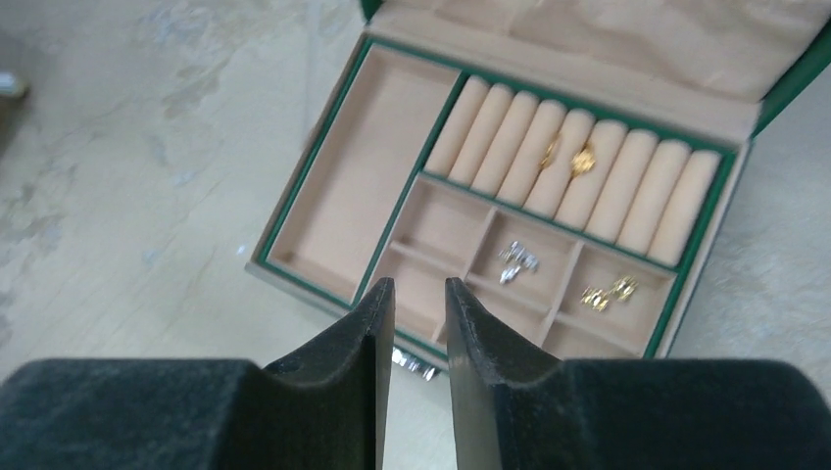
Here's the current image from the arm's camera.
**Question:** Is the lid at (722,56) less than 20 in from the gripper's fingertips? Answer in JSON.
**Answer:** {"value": true}

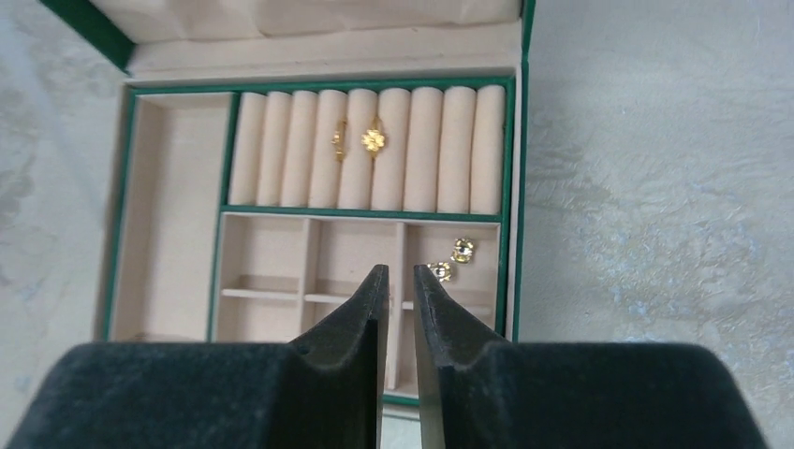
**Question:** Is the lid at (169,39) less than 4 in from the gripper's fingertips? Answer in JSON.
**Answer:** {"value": false}

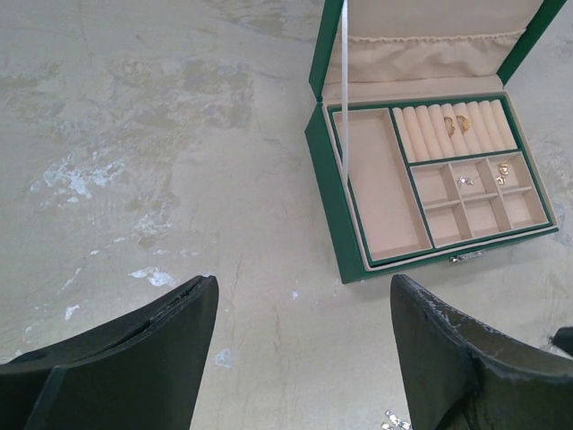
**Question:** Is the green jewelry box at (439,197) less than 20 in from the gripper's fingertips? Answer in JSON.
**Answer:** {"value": true}

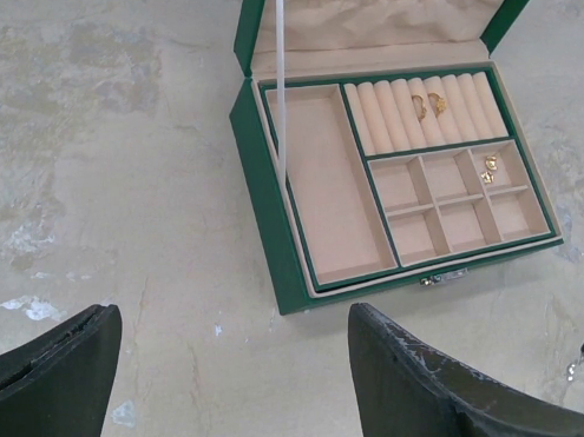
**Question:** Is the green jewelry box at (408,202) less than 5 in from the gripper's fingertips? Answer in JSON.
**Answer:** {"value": false}

